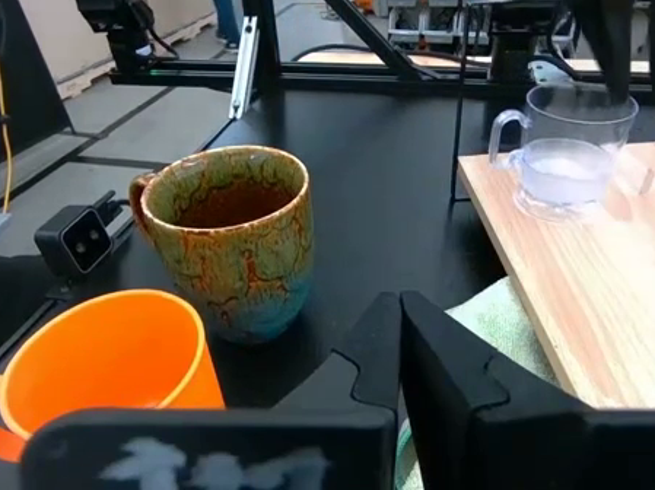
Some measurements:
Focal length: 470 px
Prompt: Determine the length of the brown mug seen at (x=221, y=207). Use cm. Answer in a sentence.
Response: It's 12.9 centimetres long.

Prompt: gripper aperture needed for the brown mug seen at (x=221, y=207) in cm? Tell me briefly.
Response: Best guess: 9.0 centimetres.

Prompt: Ranking the orange mug seen at (x=117, y=356) and the brown mug seen at (x=221, y=207) by distance from the camera, which comes out farther? Answer in a sentence.
Response: The brown mug, it's more distant.

Prompt: What's the length of the vector from the orange mug seen at (x=117, y=356) to the brown mug seen at (x=221, y=207) in cm? Tell me briefly.
Response: 12.2 centimetres or so.

